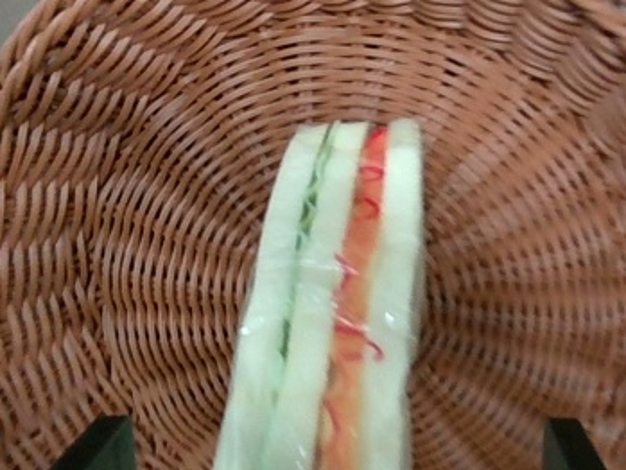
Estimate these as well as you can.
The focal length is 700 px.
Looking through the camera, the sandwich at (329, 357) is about 195 mm away.
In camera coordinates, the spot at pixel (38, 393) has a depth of 288 mm.
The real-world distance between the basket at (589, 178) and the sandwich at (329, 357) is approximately 124 mm.
